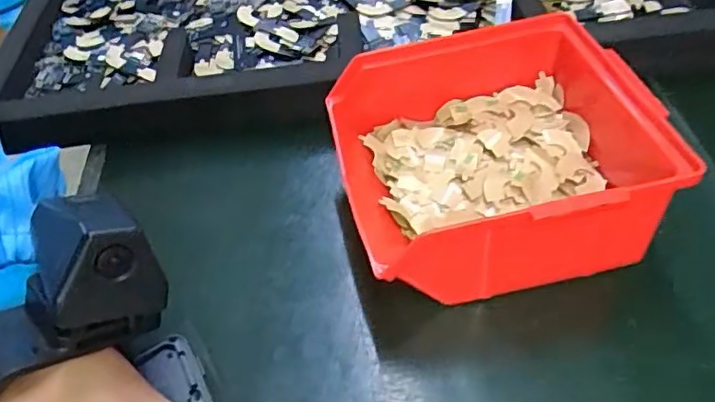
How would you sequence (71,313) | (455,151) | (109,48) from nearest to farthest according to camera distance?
(71,313) → (455,151) → (109,48)

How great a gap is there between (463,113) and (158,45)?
0.222 metres

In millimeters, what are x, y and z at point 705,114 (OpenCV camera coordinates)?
(206, -52, 358)

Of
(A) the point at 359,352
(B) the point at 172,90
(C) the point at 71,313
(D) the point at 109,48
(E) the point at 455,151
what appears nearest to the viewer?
(C) the point at 71,313

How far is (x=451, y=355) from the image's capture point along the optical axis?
0.267 meters

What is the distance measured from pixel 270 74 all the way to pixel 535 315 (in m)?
0.196

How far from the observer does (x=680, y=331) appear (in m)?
0.266

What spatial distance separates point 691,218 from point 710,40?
11.8 centimetres

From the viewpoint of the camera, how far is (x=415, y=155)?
12.27 inches

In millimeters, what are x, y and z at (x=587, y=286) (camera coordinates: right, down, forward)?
(105, 39, 281)

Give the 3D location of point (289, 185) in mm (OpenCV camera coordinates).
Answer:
(-39, -9, 334)

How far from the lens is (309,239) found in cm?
30.8

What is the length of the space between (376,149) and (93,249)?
0.177m

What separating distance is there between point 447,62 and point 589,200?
11.5cm

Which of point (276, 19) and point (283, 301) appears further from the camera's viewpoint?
point (276, 19)

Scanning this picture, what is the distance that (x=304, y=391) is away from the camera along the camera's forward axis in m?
0.255

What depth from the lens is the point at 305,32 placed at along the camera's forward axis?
39.5 cm

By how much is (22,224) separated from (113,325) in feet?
0.215

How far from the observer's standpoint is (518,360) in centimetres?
26.0

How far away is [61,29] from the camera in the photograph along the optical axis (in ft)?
1.360

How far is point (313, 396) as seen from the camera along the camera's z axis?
0.254m

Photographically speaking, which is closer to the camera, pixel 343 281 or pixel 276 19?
pixel 343 281

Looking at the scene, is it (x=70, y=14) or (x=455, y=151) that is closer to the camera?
(x=455, y=151)
